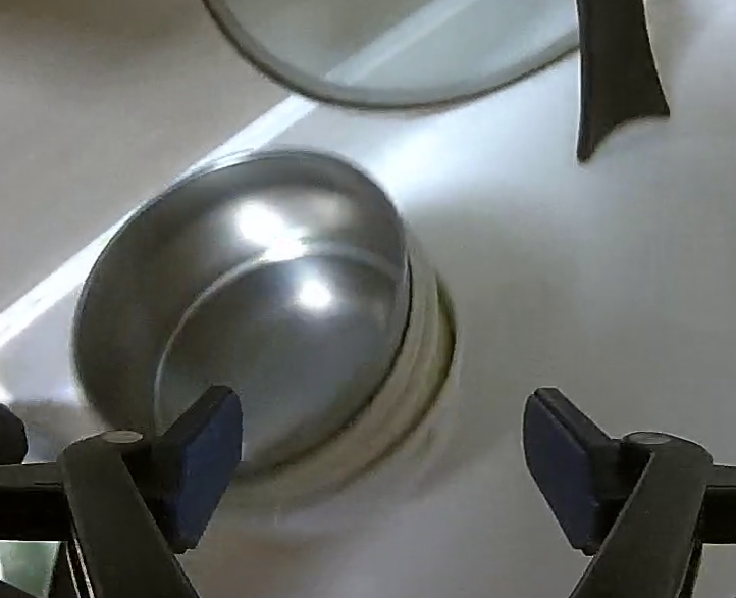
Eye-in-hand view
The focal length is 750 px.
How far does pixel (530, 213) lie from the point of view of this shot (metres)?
0.373 m

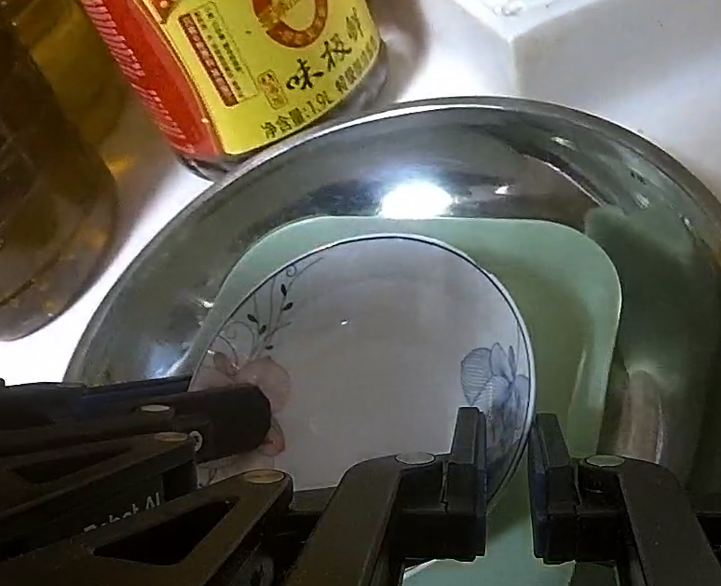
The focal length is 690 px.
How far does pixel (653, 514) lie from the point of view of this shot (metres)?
0.076 m

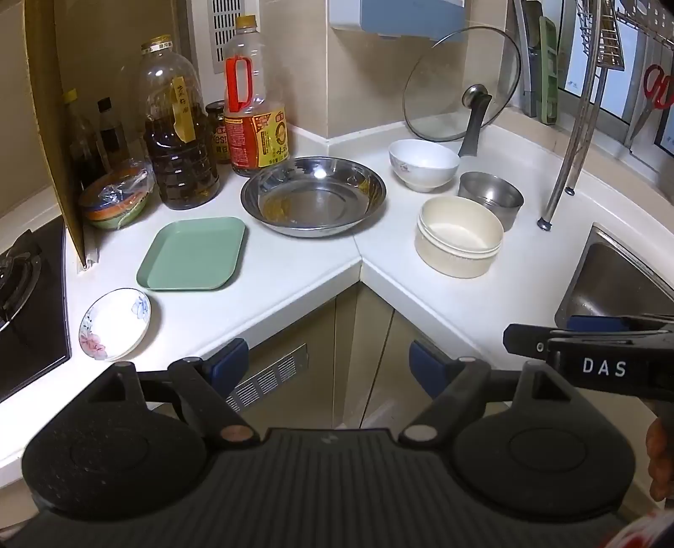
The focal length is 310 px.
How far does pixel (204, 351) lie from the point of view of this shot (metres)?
0.295 m

